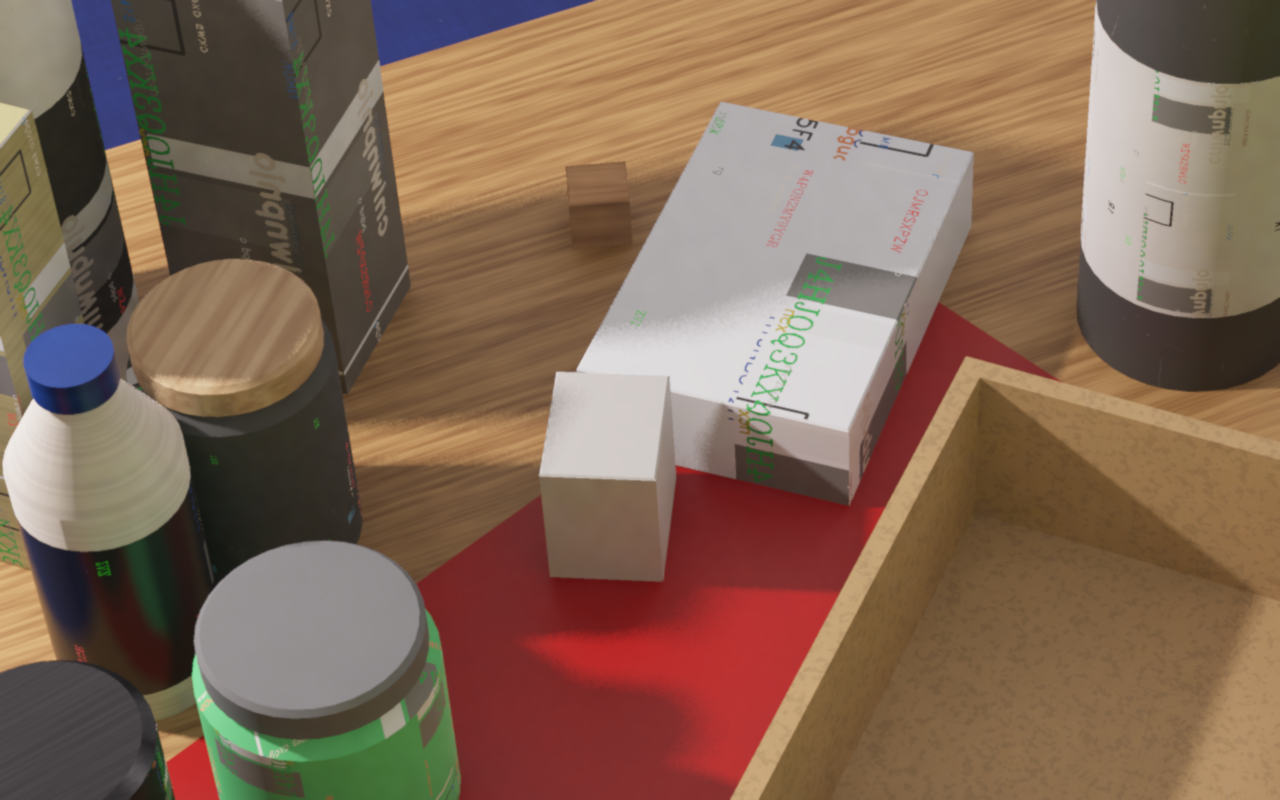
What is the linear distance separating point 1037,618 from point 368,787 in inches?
10.27

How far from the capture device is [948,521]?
1150 mm

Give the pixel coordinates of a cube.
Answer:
(599,205)

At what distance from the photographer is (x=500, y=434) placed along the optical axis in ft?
4.043

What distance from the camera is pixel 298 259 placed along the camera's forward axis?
1.204 meters

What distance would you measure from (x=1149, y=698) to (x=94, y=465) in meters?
0.377

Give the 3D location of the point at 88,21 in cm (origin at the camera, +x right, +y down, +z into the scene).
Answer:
(-42.1, -28.9, 241.6)

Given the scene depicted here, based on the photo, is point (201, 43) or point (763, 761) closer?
point (763, 761)

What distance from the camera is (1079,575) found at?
1.162 metres

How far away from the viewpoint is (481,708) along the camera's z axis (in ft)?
3.728

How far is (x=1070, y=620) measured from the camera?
1147 mm

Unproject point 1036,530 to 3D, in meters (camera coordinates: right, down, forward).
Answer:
(0.148, 0.049, 1.178)

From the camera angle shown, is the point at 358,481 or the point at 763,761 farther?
the point at 358,481

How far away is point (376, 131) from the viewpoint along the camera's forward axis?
1221 millimetres

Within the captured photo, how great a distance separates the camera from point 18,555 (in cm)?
119.1

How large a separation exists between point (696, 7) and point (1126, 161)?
11.95 inches

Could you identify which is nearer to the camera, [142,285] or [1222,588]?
[1222,588]

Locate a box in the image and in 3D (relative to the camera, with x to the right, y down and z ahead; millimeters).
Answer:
[789, 294], at (58, -41, 1218)

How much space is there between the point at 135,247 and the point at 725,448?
283 millimetres
